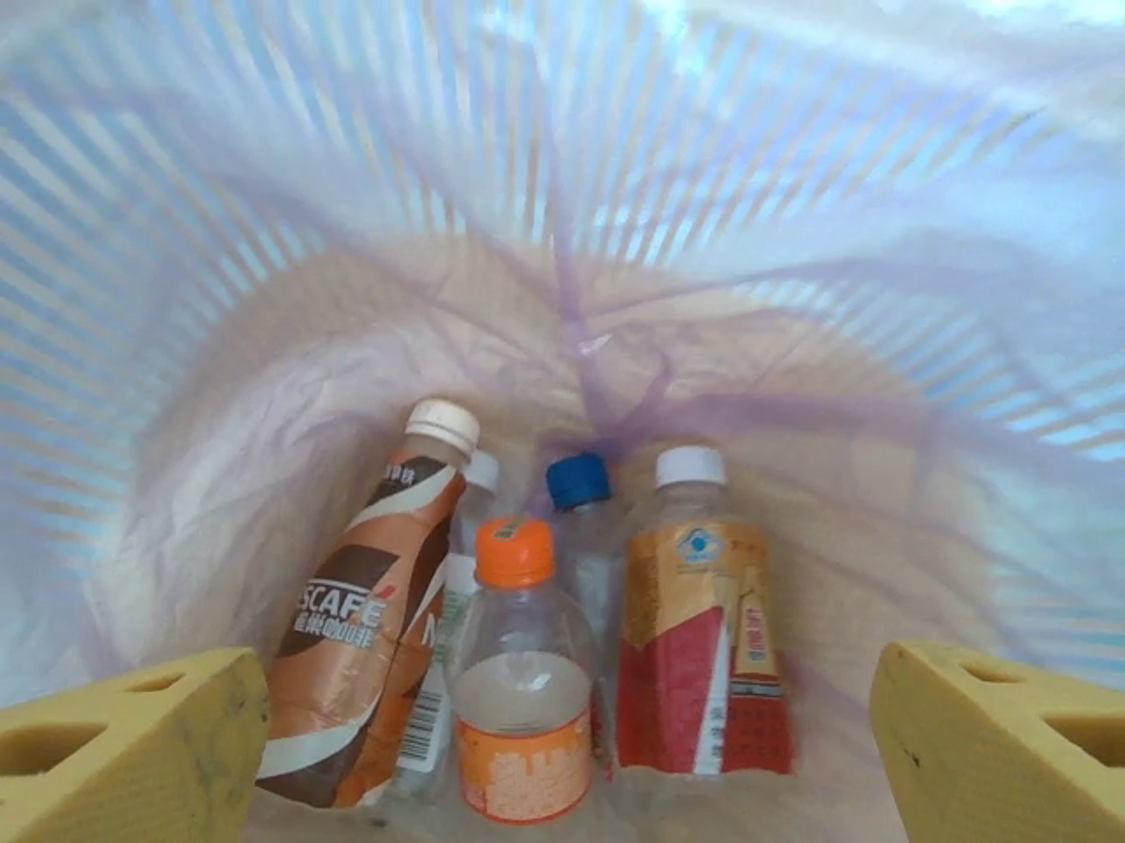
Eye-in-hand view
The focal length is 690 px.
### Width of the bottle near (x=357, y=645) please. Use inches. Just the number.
2.1

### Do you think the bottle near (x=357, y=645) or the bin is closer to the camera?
bin

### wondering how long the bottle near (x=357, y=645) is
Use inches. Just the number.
6.3

